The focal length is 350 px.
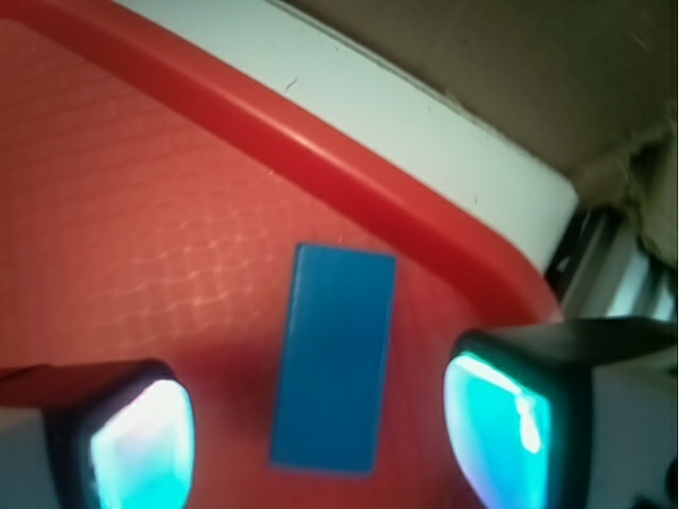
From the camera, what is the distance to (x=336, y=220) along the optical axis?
125 millimetres

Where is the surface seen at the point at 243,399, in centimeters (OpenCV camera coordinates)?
(-2.6, 4.6, 11.4)

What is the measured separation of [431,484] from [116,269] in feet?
0.425

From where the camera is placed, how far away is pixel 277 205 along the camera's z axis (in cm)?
12.4

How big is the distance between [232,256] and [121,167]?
0.167ft

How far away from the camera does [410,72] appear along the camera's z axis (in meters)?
0.132

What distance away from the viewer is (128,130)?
12.2 cm

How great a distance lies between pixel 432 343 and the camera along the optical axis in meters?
0.121

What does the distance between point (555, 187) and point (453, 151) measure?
0.043 m

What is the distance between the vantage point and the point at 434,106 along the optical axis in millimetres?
134

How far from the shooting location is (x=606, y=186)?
0.389ft

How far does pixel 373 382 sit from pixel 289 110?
0.301ft

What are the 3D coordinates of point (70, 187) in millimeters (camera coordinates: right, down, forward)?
(-89, -26, 118)

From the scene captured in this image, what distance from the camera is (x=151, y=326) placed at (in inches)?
4.52

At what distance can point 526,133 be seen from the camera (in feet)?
0.409

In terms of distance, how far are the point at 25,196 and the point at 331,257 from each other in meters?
0.111

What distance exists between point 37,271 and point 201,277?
0.057 m

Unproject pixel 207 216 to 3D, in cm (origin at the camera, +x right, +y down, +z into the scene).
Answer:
(-4.0, -1.5, 12.1)
